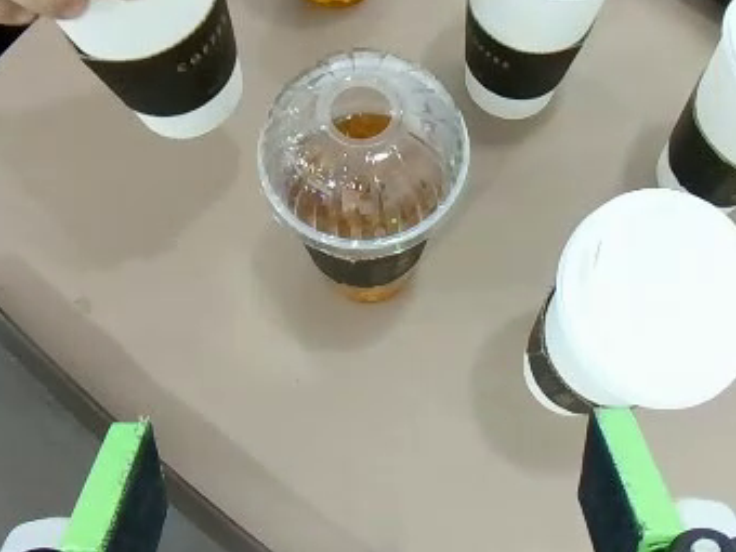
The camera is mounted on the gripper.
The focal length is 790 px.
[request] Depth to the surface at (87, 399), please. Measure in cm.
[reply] Somewhere near 42.6 centimetres.
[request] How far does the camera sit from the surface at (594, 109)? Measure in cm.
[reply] It's about 50.3 centimetres away.
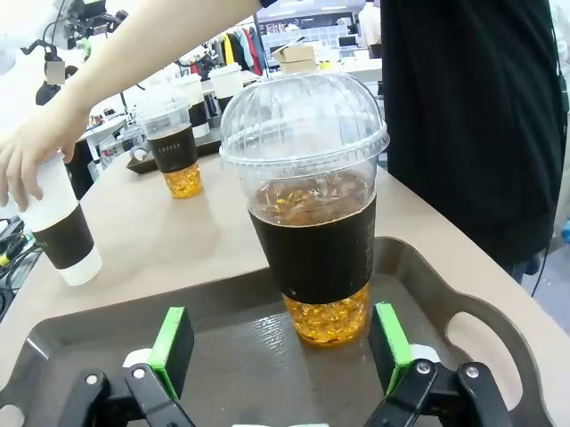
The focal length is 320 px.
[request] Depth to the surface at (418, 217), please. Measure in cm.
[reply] Somewhere near 35.1 centimetres.
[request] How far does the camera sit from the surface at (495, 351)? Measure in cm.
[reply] It's about 18.3 centimetres away.
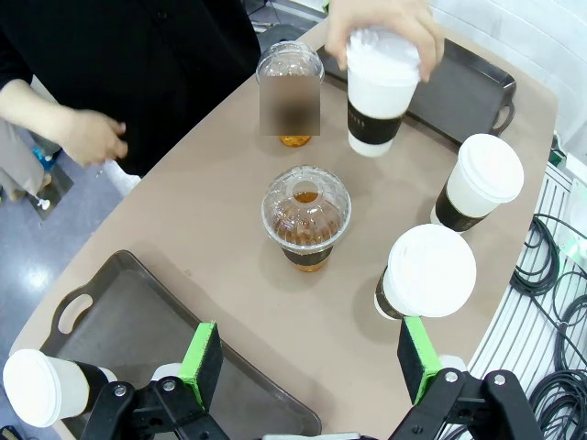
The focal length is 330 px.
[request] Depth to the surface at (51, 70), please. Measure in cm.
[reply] Somewhere near 40.1 centimetres.
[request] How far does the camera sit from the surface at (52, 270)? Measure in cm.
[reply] It's about 138.8 centimetres away.
